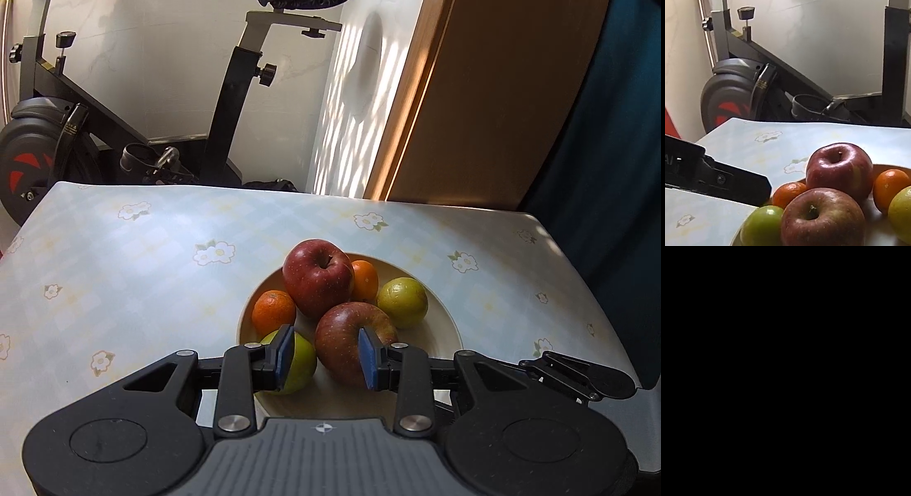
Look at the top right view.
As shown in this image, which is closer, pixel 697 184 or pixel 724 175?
pixel 697 184

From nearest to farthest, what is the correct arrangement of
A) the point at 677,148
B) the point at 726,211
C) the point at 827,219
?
the point at 677,148 < the point at 827,219 < the point at 726,211

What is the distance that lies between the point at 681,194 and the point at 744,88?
25.57 inches

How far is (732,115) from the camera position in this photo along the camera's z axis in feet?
3.751

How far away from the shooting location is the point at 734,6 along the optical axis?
4.232 ft

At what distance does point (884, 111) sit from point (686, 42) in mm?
930

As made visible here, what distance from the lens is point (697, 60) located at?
4.462 feet

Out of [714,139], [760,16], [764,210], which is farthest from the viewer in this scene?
[760,16]

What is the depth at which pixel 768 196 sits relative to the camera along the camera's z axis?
0.182 m

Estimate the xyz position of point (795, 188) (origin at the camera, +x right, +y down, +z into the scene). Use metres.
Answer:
(0.006, 0.058, 0.276)

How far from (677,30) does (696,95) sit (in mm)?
308

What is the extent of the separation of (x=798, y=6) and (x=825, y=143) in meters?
0.847

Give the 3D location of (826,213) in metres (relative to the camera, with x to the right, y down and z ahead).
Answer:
(0.025, 0.059, 0.199)

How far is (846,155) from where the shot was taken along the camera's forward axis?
261 millimetres

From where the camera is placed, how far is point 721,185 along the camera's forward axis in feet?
0.516

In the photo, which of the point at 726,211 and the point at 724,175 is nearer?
the point at 724,175

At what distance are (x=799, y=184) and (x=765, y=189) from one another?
0.103 metres

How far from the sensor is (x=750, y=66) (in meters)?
0.993

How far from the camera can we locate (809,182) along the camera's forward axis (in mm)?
263

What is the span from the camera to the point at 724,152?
517 millimetres

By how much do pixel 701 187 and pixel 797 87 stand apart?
2.641 ft

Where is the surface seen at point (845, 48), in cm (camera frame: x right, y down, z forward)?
(19.9, -27.4, 110.4)

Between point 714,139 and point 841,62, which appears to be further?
point 841,62
